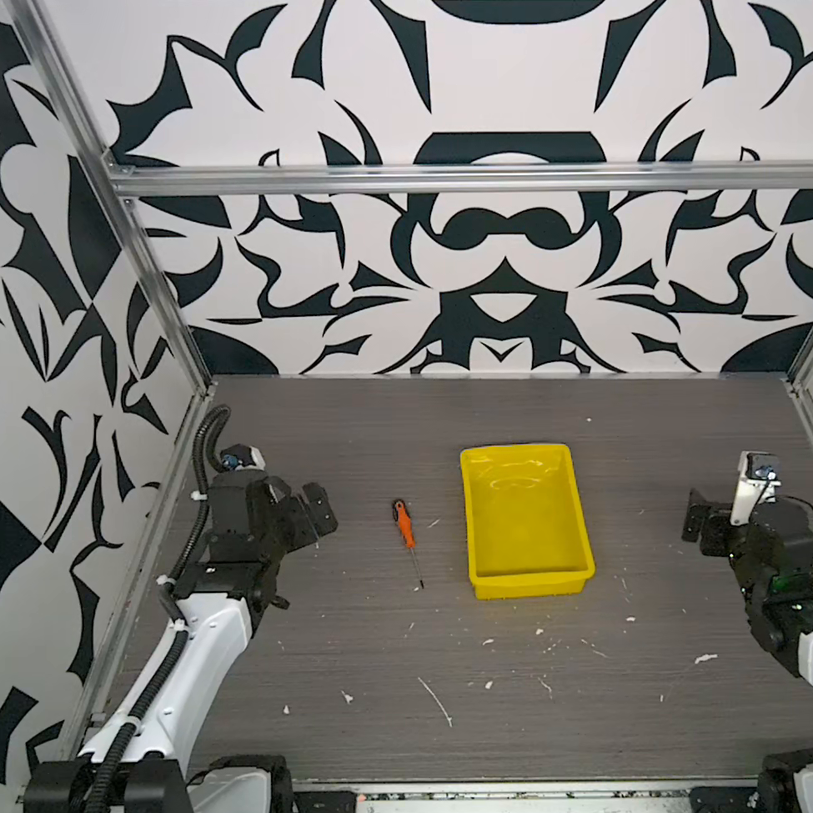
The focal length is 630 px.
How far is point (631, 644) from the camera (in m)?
0.908
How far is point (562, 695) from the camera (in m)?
0.859
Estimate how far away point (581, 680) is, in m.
0.867
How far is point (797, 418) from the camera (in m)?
1.203
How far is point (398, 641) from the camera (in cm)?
90.2
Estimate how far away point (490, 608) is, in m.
0.933
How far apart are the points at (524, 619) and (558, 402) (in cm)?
47.0
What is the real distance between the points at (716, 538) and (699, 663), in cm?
20.6
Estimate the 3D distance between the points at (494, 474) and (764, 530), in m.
0.497
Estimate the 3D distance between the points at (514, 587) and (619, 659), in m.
0.176
